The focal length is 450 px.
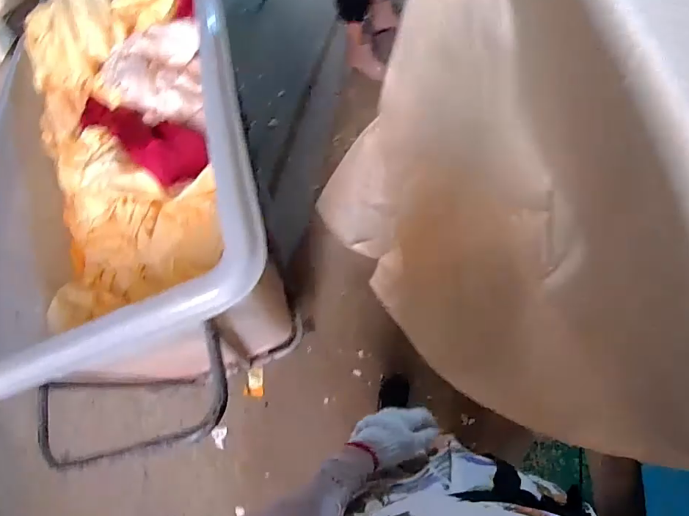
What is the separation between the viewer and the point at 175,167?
97.3 centimetres

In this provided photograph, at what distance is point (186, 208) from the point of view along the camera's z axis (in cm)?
100.1

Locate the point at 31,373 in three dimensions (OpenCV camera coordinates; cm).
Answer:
(-63.4, 23.8, 71.5)

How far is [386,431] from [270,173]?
1.311 meters

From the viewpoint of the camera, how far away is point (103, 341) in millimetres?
786

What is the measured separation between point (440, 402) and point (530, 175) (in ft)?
2.688

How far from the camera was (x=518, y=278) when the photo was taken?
133.0cm

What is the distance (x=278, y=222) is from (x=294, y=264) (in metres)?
0.166

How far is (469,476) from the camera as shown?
437 mm

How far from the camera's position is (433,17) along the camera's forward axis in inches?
57.61

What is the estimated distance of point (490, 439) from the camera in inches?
47.59

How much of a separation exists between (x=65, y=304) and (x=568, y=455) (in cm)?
148.3

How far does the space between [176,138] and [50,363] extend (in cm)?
56.9

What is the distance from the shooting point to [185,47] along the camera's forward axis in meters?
1.089

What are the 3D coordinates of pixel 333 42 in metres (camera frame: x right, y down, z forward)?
(-0.077, -0.968, 1.878)

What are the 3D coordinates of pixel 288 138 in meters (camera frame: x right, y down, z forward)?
(-0.230, -0.470, 1.739)

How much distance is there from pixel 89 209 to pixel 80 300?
0.732ft

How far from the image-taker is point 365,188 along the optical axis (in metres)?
1.614
